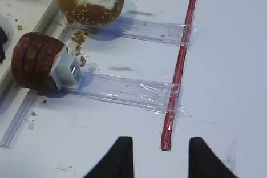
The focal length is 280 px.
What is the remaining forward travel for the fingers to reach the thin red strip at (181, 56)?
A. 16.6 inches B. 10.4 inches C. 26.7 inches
B
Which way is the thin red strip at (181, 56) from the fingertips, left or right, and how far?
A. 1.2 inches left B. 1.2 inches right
B
